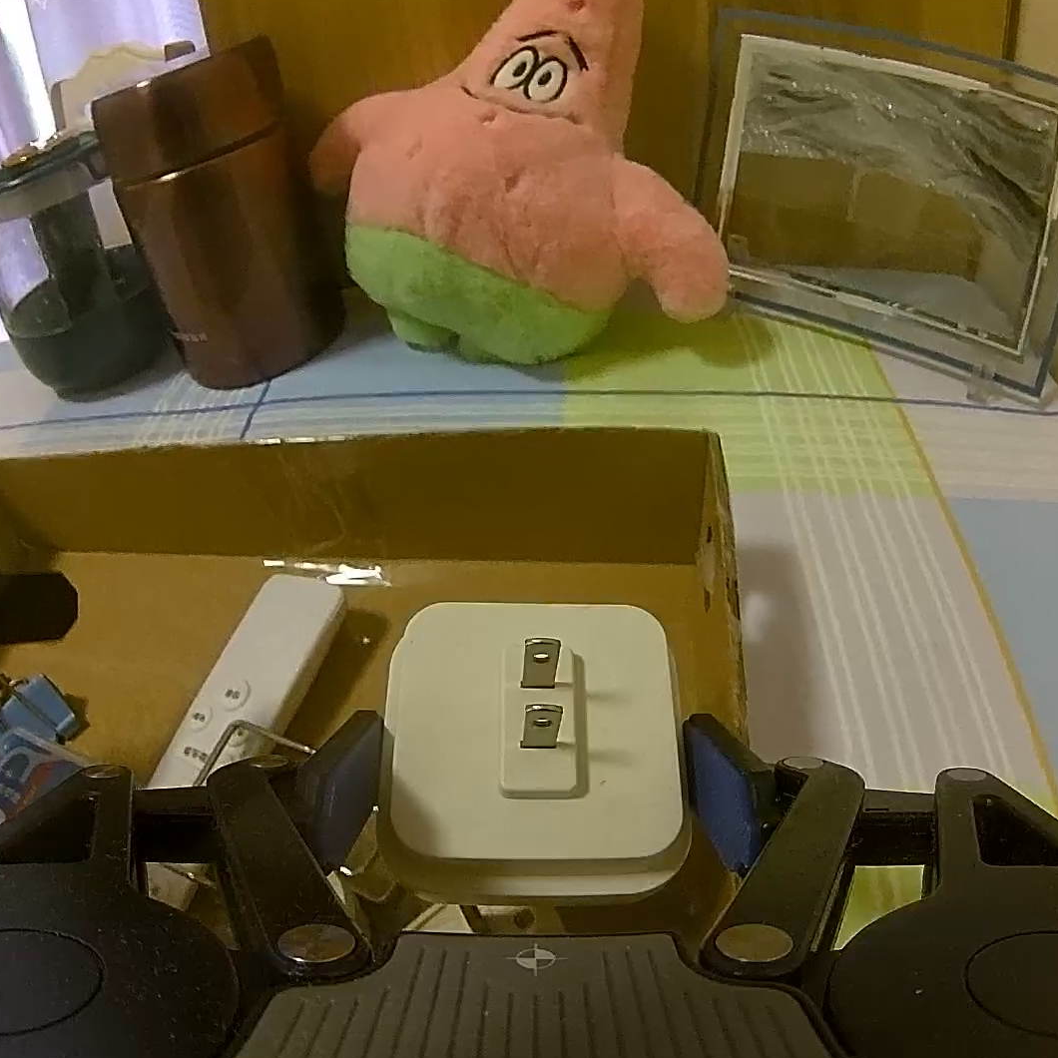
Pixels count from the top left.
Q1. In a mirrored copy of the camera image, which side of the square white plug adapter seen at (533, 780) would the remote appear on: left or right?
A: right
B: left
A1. A: right

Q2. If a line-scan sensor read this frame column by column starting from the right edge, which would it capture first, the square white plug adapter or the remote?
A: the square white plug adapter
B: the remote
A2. A: the square white plug adapter

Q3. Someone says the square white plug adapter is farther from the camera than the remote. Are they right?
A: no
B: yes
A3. A: no

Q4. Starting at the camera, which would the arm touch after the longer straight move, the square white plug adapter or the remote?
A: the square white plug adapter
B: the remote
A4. B: the remote

